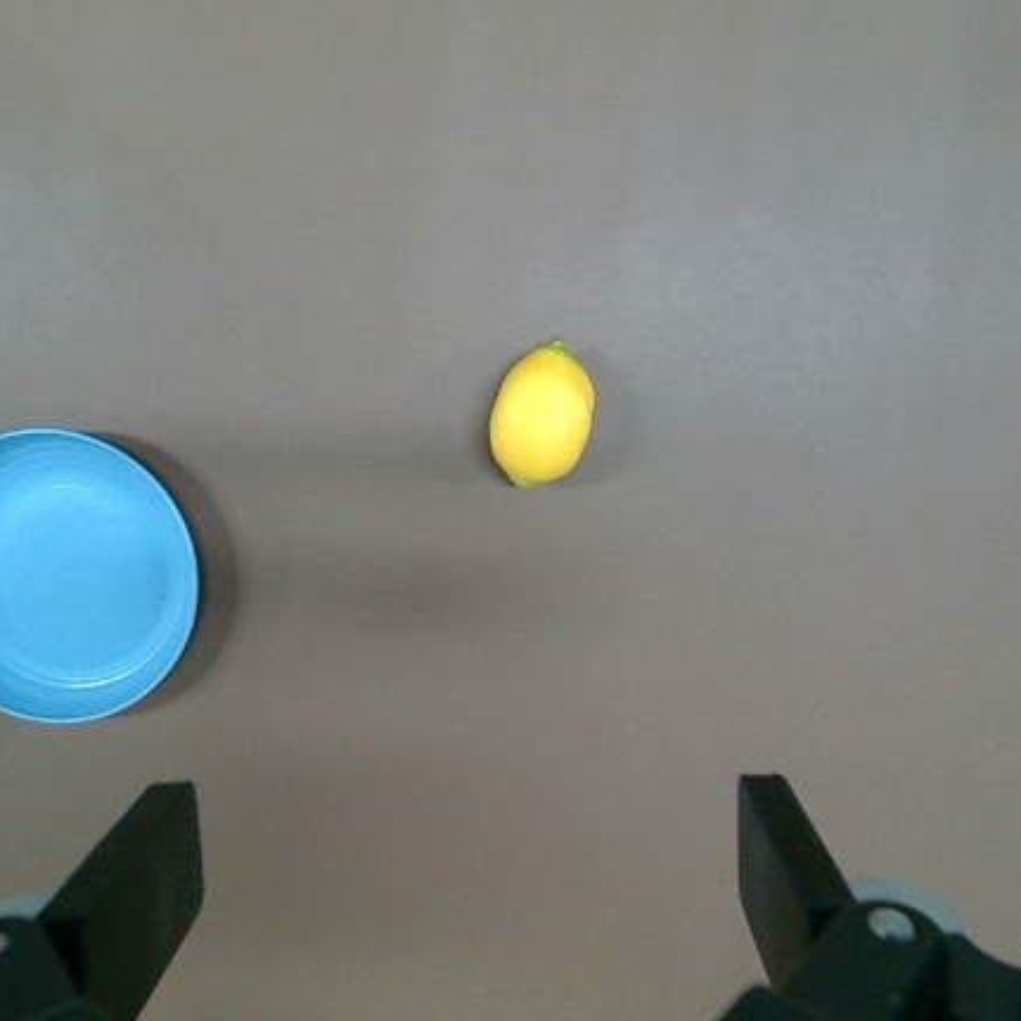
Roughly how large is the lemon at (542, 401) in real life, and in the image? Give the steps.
Real size ≈ 8.3 cm
Edge pixels: (542, 347), (542, 484)
Apparent size = 484 - 347 = 137 px
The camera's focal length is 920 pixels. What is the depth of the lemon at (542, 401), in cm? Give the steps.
Depth = focal length * real size / apparent size = 920 * 8.3 / 137 = 55.7 cm
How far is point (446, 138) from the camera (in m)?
0.59
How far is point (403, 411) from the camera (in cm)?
60.8
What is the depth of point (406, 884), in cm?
64.5
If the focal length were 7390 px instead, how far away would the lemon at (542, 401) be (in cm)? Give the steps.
Depth = focal length * real size / apparent size = 7390 * 8.3 / 137 = 447.7 cm
